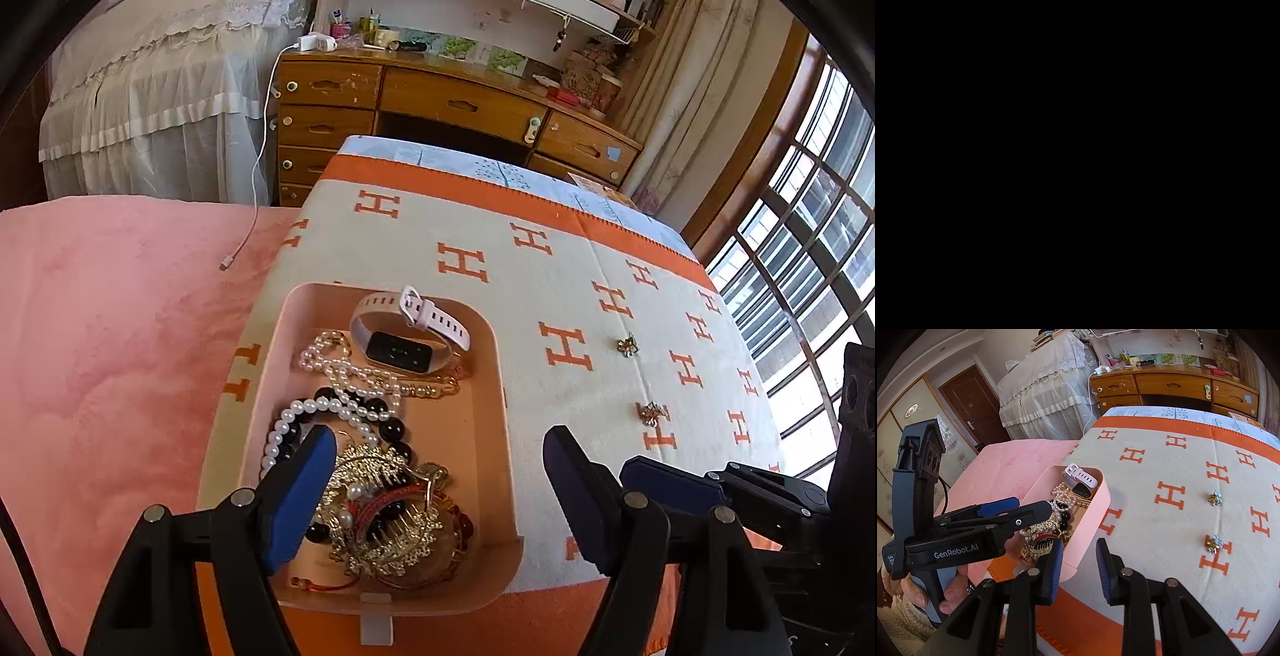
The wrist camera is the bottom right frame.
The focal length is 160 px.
Q1. i need the depth for point (1008,409)
(in inches) Number only.
A1. 61.9

Q2. What's the length of the vector from point (1184,520) to point (1008,409), in inches? Number only.
A2. 84.1

Q3. What is the distance between the pink smartwatch near (1080,480) and the pink tray near (1098,515), measured point to point, in inches? Number only.
A3. 2.2

Q4. Which is farther from the spot the photo was taken from, the pink smartwatch near (1080,480) or point (1004,479)?
A4. point (1004,479)

